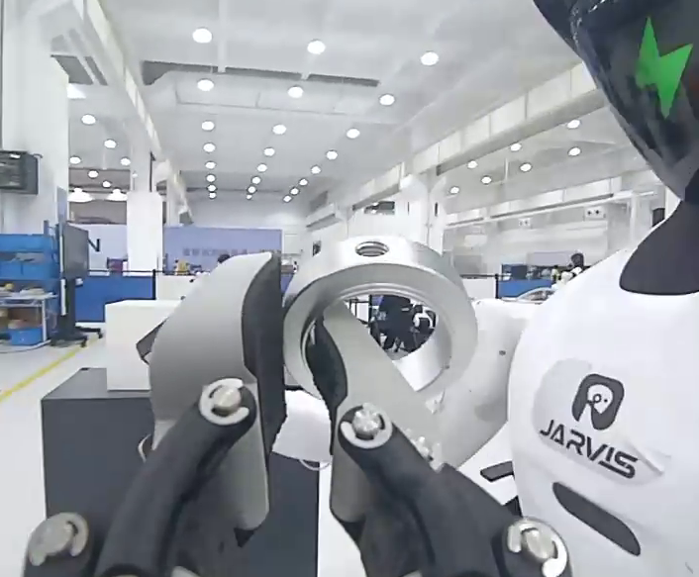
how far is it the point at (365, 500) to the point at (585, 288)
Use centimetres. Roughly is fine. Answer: Roughly 35cm.
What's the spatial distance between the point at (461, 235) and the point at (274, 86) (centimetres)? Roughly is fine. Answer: Roughly 397cm.
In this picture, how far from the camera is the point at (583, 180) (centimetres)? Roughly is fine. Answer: Roughly 789cm.
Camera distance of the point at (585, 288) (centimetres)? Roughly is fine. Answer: Roughly 39cm.
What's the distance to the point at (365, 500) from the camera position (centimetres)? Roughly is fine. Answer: Roughly 9cm.
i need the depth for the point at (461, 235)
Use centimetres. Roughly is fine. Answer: Roughly 827cm.
